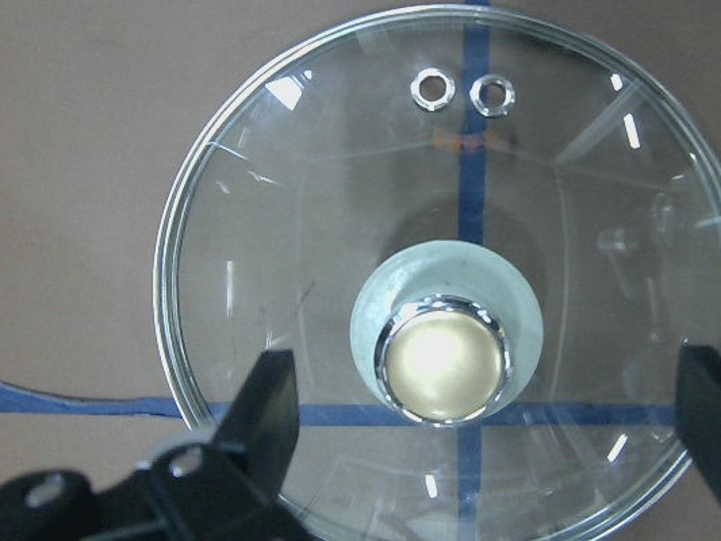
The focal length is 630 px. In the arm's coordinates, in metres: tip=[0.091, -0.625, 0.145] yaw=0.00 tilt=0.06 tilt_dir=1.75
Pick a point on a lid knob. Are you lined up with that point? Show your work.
Lid knob: pixel (444, 356)
Spot straight below the gripper: (480, 321)
Gap right in the picture: about -0.011 m
Gap up in the picture: about -0.011 m
Picture right, in the arm's axes = (cos(yaw), sin(yaw)) = (cos(0.00), sin(0.00)) = (1.000, 0.000)
Picture up, in the arm's axes = (-sin(yaw), cos(yaw)) = (0.000, 1.000)
Move = gap right * picture right + gap up * picture up = -0.011 * (1.000, 0.000) + (-0.011) * (0.000, 1.000) = (-0.011, -0.011) m
Target = tip + move = (0.091, -0.625) + (-0.011, -0.011) = (0.080, -0.636) m
Distance to move = sqrt((-0.011)^2 + (-0.011)^2) = 0.016 m
Lined up (within 0.02 m)? 0.016 < 0.02, so yes
